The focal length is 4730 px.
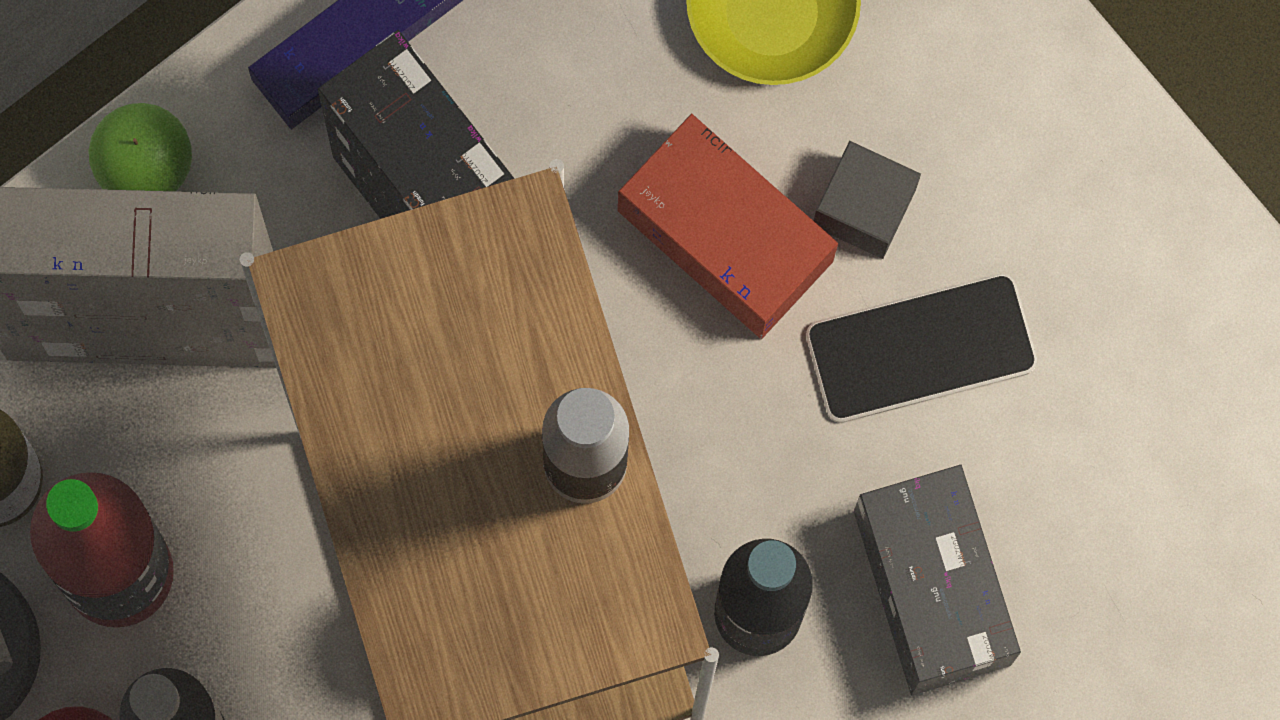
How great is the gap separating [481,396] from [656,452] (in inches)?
23.76

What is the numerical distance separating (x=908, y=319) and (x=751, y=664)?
0.853ft

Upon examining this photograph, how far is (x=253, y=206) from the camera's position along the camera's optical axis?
2946 millimetres

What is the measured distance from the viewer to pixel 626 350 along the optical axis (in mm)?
3238

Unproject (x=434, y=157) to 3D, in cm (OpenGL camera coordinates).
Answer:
(-13.3, 13.1, -305.6)

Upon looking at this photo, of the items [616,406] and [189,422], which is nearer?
[616,406]

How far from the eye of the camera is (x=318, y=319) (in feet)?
8.655

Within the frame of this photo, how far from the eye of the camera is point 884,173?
10.524 ft

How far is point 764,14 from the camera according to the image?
327.8 cm

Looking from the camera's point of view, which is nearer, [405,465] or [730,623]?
[405,465]

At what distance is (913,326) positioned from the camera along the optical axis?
10.614 feet

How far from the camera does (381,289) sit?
2.642 m

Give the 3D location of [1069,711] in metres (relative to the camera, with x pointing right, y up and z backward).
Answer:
(0.290, -0.237, -3.196)

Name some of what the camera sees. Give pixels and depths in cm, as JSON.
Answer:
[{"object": "bottle", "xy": [585, 445], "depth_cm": 248.0}, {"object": "box", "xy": [726, 226], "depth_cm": 318.9}]

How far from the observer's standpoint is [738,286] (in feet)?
10.437

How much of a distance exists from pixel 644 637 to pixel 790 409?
643mm

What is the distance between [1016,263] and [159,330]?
0.594 metres
